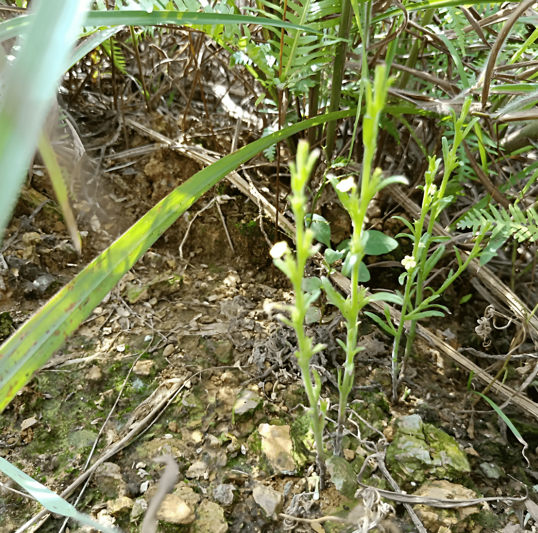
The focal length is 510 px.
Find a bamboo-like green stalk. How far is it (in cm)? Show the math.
Position in the image: (303, 296)
Edges: (298, 146), (322, 487)
Span in the image = sqrt((322 - 298)^2 + (487 - 146)^2) = 342 px
Physical span ≈ 13.8 cm
Distance = focal length * physical span / span in the image = 510 * 13.8 / 342 = 20.6 cm
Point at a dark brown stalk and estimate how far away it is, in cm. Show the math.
Position in the image: (140, 67)
Edges: (131, 26), (148, 112)
Span in the image = sqrt((148 - 131)^2 + (112 - 26)^2) = 88 px
Physical span ≈ 7.3 cm
Distance = focal length * physical span / span in the image = 510 * 7.3 / 88 = 42.3 cm
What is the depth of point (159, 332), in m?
0.364
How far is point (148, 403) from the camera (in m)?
0.322
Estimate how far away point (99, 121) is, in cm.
47.1
